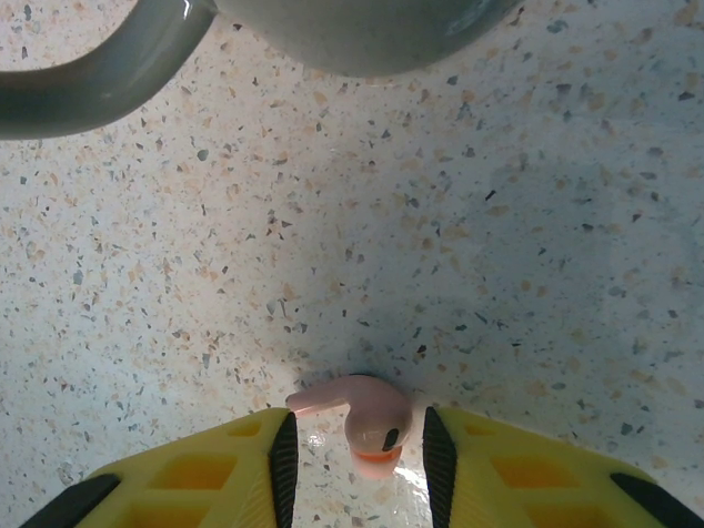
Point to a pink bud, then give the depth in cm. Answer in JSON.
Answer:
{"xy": [369, 417], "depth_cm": 9.7}

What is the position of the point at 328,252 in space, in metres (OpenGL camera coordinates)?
(-0.006, 0.003, -0.107)

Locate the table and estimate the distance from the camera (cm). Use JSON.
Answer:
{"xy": [163, 275], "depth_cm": 12.6}

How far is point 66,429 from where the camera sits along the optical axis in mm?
149

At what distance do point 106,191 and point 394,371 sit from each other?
0.10 m

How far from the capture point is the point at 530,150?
0.291 feet

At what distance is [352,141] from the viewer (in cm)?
10.2

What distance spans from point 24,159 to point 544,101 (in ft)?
0.52

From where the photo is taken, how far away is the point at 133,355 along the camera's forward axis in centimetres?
13.4

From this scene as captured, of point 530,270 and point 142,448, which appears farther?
point 142,448

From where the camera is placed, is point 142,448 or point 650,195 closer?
point 650,195

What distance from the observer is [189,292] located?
0.405 ft

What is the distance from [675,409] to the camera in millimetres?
84

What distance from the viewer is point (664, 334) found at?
0.08 meters

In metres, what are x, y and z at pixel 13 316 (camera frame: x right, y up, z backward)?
(-0.120, -0.019, -0.153)

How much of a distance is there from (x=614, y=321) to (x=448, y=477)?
1.80 inches

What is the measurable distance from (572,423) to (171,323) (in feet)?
0.35

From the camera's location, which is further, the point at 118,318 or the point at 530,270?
the point at 118,318

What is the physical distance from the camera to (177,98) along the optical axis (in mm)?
119

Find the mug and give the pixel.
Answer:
(352, 26)
